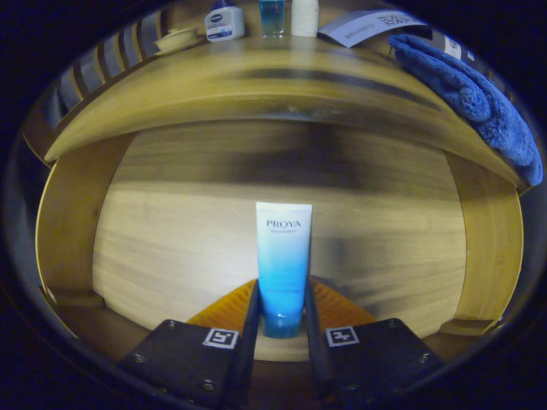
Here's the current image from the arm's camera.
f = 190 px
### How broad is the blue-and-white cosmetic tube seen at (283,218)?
33 millimeters.

